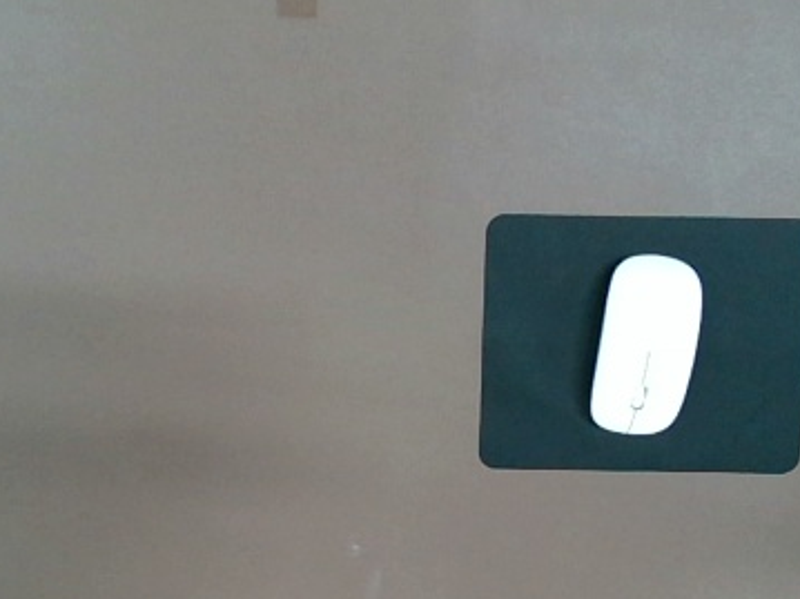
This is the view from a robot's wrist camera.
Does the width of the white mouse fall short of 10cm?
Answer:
yes
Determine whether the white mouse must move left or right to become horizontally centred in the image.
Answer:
left
